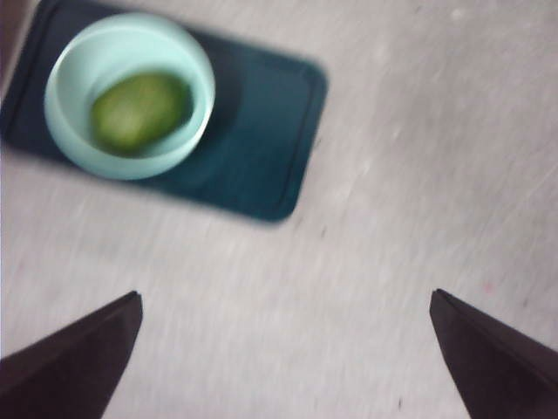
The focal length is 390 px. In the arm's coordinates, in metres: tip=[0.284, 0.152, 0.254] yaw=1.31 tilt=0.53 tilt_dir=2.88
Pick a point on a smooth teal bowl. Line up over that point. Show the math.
Smooth teal bowl: at (123, 45)
Where the gripper would land: (284, 283)
Error right in the image ~ -0.129 m
Error up in the image ~ 0.184 m
Image right, in the arm's axes = (cos(yaw), sin(yaw)) = (cos(1.31), sin(1.31)) = (0.258, 0.966)
Image up, in the arm's axes = (-sin(yaw), cos(yaw)) = (-0.966, 0.258)
Move = error right * image right + error up * image up = -0.129 * (0.258, 0.966) + 0.184 * (-0.966, 0.258) = (-0.211, -0.077) m
New position = tip + move = (0.284, 0.152) + (-0.211, -0.077) = (0.073, 0.075) m
Length of the move = sqrt((-0.211)**2 + (-0.077)**2) = 0.225 m
Already lined up (within 0.02 m)? 0.225 >= 0.02, so no
